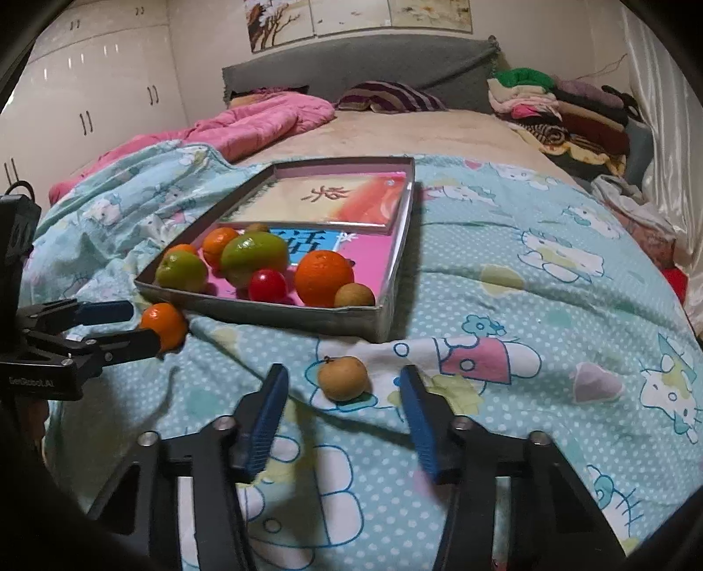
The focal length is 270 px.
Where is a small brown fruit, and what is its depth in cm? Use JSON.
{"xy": [343, 377], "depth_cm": 12.2}
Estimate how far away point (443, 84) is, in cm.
131.0
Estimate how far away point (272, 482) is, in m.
0.11
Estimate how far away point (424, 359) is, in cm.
12.5
